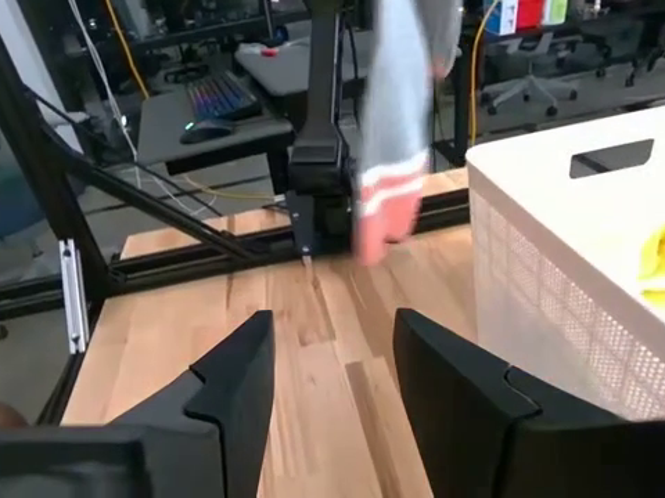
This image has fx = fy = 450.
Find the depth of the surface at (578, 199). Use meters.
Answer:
About 0.44 metres from the camera.
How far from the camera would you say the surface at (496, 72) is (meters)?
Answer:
I'd say 3.57 metres.
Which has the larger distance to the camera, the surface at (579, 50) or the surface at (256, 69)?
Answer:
It would be the surface at (579, 50).
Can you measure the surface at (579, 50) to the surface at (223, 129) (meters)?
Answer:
That's roughly 3.73 metres.
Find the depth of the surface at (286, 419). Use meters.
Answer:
Approximately 0.44 metres.
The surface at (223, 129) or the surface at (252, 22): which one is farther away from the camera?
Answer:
I think the surface at (252, 22).
